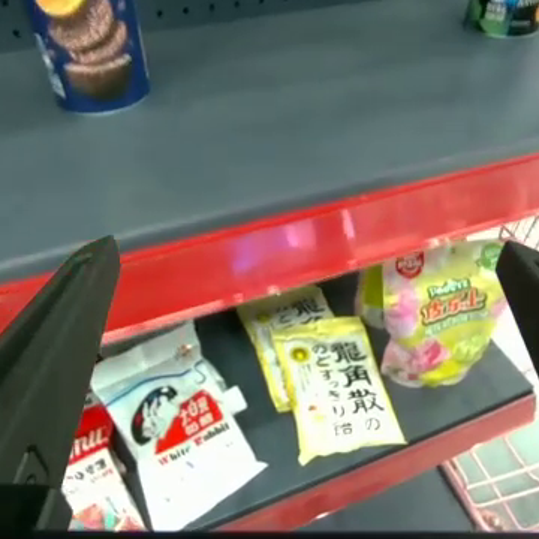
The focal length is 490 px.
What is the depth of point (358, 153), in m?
0.29
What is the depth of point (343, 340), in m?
0.68
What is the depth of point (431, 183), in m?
0.28
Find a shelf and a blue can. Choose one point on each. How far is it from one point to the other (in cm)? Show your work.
Shelf: at (291, 150), depth ≈ 29.5 cm
Blue can: at (90, 54), depth ≈ 30.9 cm
Difference across the image ≈ 14.1 cm
Depth difference = 30.9 − 29.5 = 1.4 cm
Straight-line distance = √(difference across the image² + depth difference²) = √(14.1² + 1.4²) = 14.2 cm
